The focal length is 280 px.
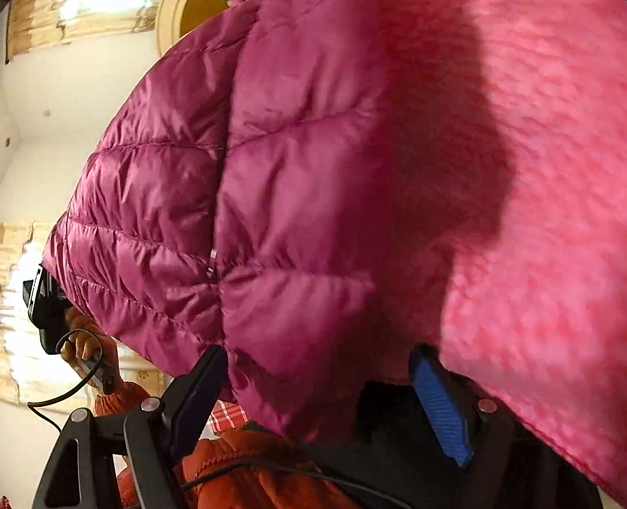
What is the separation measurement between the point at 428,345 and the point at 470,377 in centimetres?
2.2

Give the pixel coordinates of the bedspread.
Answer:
(560,217)

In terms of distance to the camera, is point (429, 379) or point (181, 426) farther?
point (429, 379)

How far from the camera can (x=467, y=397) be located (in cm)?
6.9

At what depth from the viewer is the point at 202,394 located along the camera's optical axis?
83 mm

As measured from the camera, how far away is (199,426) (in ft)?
0.24

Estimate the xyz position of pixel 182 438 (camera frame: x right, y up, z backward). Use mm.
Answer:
(-40, -55, -62)

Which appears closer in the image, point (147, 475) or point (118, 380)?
point (147, 475)

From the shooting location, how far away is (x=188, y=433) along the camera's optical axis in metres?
0.07

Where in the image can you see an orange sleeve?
(260, 498)

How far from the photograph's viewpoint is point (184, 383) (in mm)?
81

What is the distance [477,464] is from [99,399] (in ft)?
1.31

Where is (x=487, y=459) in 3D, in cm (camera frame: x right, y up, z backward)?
(4.5, -5.1, -4.4)

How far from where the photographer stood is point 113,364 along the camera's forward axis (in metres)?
0.27

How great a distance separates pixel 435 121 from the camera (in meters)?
0.09

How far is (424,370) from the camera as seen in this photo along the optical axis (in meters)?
0.09

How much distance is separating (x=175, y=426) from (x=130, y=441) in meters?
0.02

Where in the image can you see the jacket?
[269, 217]

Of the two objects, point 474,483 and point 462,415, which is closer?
point 474,483

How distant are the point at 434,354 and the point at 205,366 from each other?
89mm
